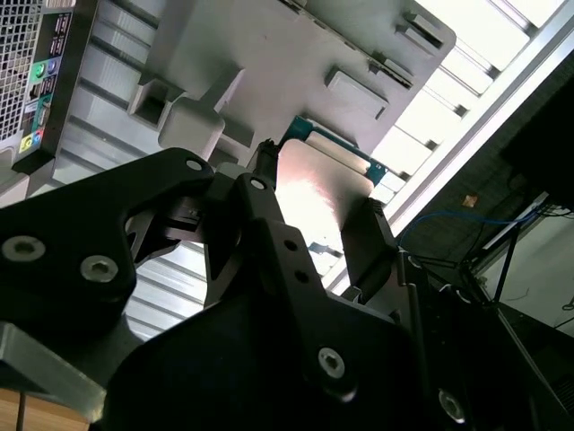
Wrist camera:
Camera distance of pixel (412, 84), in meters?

0.286

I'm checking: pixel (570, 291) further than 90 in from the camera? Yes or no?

No.

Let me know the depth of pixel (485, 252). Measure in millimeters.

1264

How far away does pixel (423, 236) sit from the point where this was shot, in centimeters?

140.6

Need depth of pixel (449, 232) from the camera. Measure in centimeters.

139.1

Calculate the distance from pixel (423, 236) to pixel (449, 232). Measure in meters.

0.100

